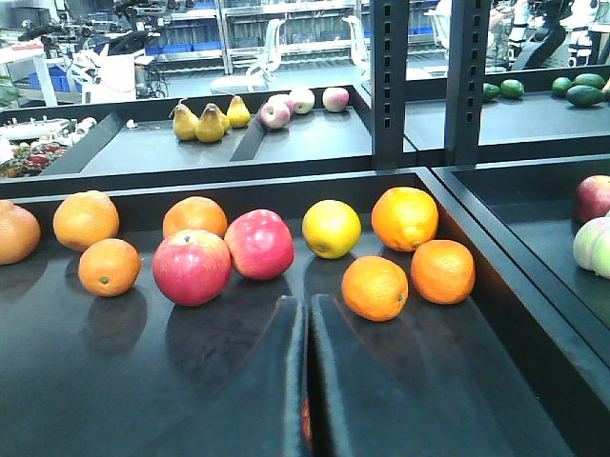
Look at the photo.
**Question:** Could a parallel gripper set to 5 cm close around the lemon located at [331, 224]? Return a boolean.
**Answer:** false

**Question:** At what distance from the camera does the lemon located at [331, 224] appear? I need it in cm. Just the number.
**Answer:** 65.6

